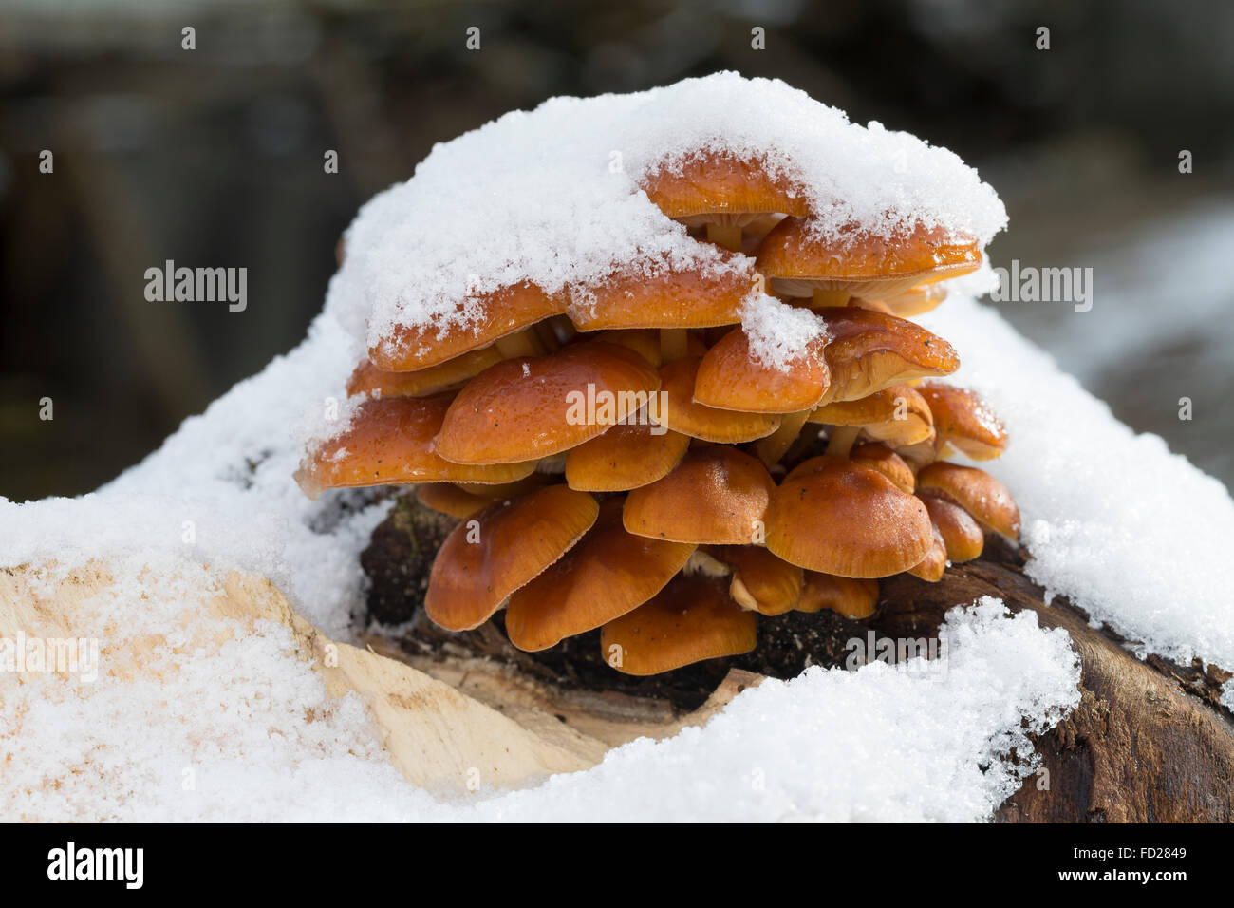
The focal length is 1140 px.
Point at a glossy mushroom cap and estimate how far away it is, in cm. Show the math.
Position in the image: (393, 450)
Opposite edges: (304, 460), (533, 463)
Size in pixels = √((533 − 304)² + (463 − 460)²) = 229 px
Real size ≈ 4.5 cm
Distance = focal length × real size / size in pixels = 1140 × 4.5 / 229 = 22.4 cm
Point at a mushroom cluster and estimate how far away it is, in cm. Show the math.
Position in the image: (687, 431)
Opposite edges: (308, 491), (969, 391)
Size in pixels = √((969 − 308)² + (491 − 391)²) = 669 px
Real size ≈ 12.8 cm
Distance = focal length × real size / size in pixels = 1140 × 12.8 / 669 = 21.8 cm
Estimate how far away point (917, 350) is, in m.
0.202
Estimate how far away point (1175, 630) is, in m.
0.219
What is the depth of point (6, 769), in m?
0.191
